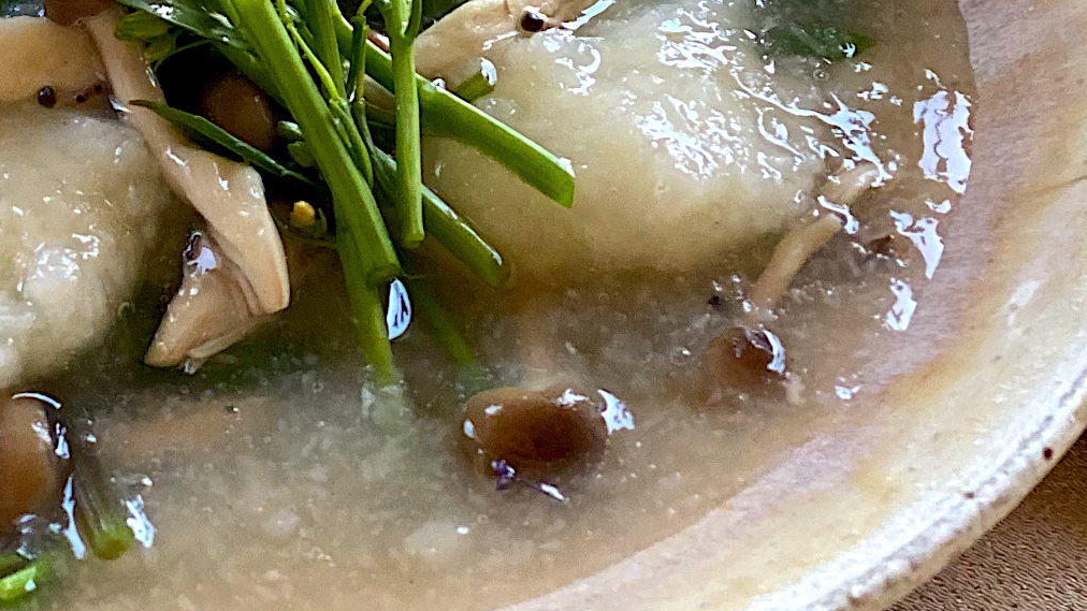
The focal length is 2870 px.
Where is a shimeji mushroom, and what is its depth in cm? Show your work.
Pixel: (211, 194)
Endpoints: (110, 9), (257, 320)
Size in the image = √((257 − 110)² + (320 − 9)²) = 344 px
True size ≈ 3.7 cm
Depth = focal length × true size ÷ size in the image = 2870 × 3.7 ÷ 344 = 30.9 cm
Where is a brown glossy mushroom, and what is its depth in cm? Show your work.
Pixel: (534, 433)
Endpoints: (459, 432), (606, 435)
Size in the image = √((606 − 459)² + (435 − 432)²) = 147 px
True size ≈ 1.6 cm
Depth = focal length × true size ÷ size in the image = 2870 × 1.6 ÷ 147 = 31.2 cm
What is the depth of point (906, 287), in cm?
31.9
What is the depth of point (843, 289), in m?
0.321
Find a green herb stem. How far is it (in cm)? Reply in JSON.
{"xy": [332, 170], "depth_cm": 30.4}
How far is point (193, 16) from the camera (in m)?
0.306
